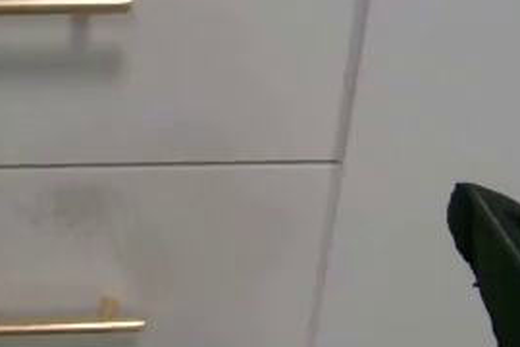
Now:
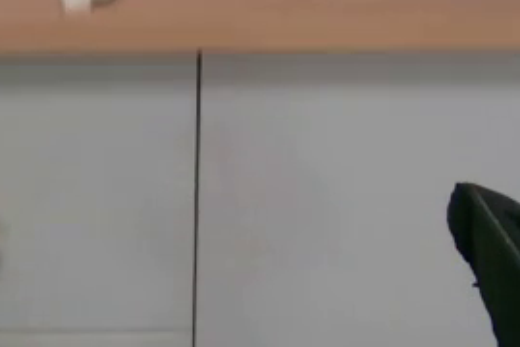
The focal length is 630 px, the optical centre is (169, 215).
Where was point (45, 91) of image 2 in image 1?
out of view
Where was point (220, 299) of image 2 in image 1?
[364, 143]
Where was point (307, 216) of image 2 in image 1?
[484, 26]
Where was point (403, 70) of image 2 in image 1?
out of view
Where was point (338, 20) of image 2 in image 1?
out of view
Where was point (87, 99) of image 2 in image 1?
out of view
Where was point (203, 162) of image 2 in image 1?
out of view
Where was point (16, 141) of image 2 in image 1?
out of view
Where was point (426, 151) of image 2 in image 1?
out of view
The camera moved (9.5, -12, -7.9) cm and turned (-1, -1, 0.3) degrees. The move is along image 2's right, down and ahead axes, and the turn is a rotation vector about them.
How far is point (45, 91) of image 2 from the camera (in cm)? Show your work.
Same point in image 1: out of view, so can't triangulate
Estimated depth: about 37.4 cm
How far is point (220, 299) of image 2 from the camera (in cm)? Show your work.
Same point in image 1: (364, 143)
Lens distortion: small
Without the rotation = (364, 143) rotated by (1, 1, -0.3) degrees = (376, 130)
Disparity in y = 130 - 299 = -169 px
Pixels from centre = 130 - 215 = -85 px
Depth = (focal length * move down - pixels from centre * move ahead) / disparity = (630 * (-12) - (-85) * (-7.9)) / (-169) = (-7560 - 671.5) / (-169) = -8231.5 / (-169) = 48.7 cm
